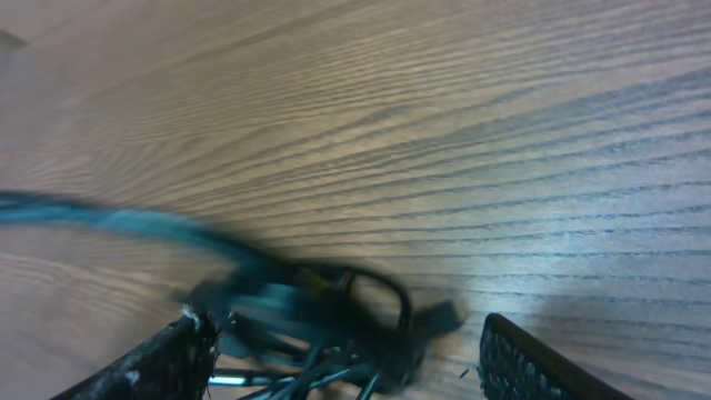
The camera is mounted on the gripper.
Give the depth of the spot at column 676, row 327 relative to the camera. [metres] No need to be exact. roughly 0.13 m
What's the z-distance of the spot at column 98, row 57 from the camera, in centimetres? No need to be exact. roughly 47 cm
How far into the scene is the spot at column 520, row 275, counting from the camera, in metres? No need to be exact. roughly 0.16 m
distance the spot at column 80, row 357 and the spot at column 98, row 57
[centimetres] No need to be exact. roughly 38 cm
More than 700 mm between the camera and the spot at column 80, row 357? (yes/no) no
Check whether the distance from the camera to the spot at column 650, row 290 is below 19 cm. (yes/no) yes
